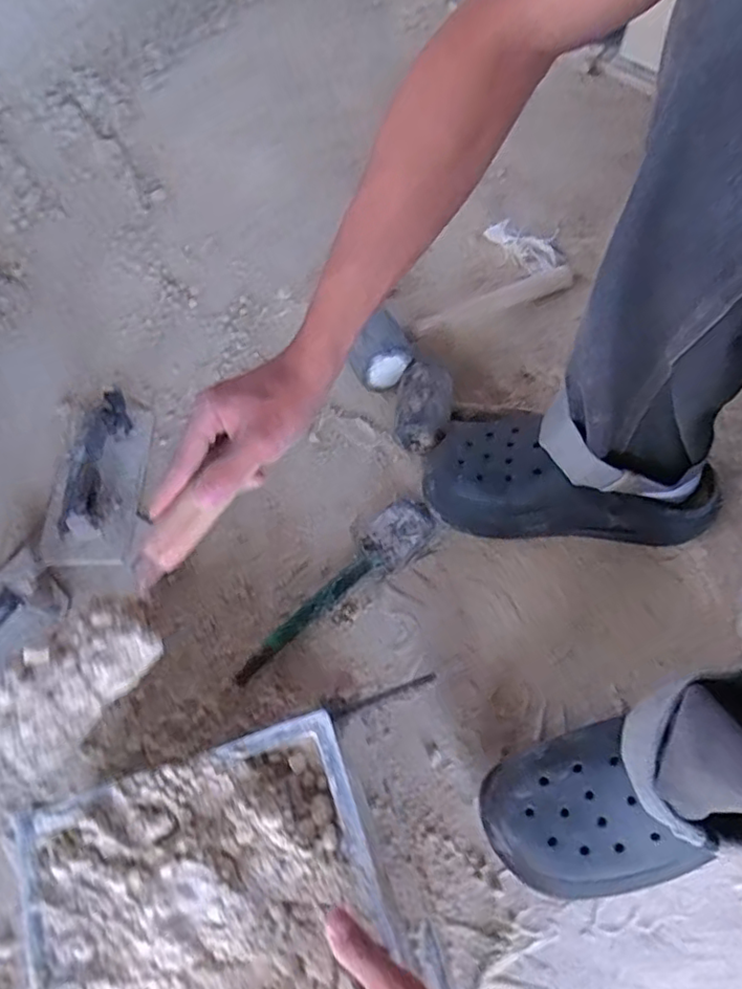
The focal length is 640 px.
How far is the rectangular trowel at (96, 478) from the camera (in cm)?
66.4
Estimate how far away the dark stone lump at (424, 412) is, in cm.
69.4
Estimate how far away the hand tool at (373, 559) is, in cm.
62.1
